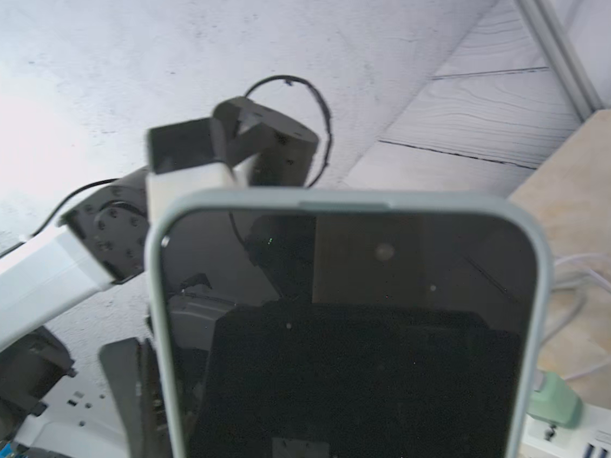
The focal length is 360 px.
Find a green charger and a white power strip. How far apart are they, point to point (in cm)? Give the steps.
Green charger: pixel (555, 405), depth ≈ 27.9 cm
White power strip: pixel (602, 450), depth ≈ 26.6 cm
Gap in the image plane ≈ 3.8 cm
Depth gap = 27.9 - 26.6 = 1.3 cm
Total distance = √(gap in the image plane² + depth gap²) = √(3.8² + 1.3²) = 4.0 cm
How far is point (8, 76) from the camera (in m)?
0.528
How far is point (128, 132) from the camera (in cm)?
57.5
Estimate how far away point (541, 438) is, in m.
0.302
